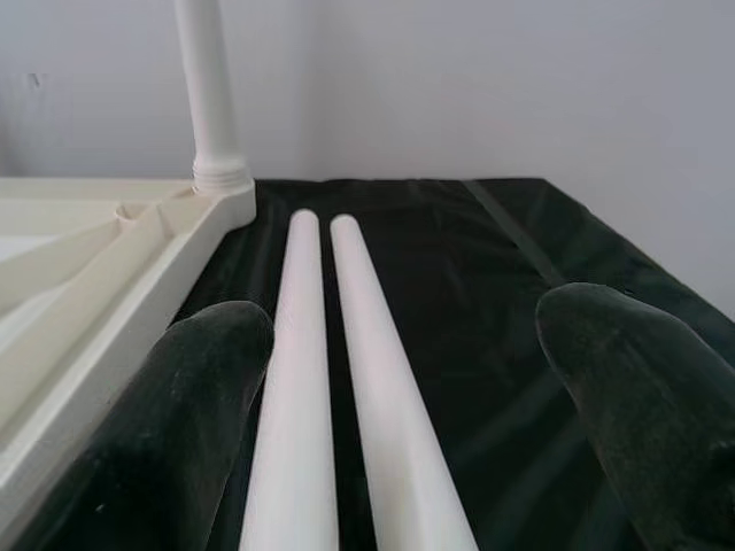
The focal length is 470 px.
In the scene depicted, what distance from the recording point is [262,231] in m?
0.411

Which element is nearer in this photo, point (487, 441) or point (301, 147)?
point (487, 441)

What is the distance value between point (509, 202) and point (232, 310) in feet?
1.483

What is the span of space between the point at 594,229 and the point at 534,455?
317 mm

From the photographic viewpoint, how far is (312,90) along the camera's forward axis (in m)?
0.481

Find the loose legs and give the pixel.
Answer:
(294, 403)

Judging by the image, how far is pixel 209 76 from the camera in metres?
0.354

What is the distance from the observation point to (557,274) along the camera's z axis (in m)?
0.350

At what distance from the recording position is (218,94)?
1.186 ft

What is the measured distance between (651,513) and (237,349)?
7.0cm

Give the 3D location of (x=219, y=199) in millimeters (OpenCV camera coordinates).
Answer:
(-119, -55, 371)

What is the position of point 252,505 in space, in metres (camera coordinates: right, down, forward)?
(-0.039, 0.080, 0.153)

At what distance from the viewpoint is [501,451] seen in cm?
20.3

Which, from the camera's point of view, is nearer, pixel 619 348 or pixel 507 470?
pixel 619 348

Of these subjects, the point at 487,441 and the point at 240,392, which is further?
the point at 487,441

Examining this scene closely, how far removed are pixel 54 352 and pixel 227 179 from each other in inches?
7.67

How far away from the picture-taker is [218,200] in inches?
14.52

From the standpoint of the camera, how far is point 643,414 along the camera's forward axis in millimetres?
66
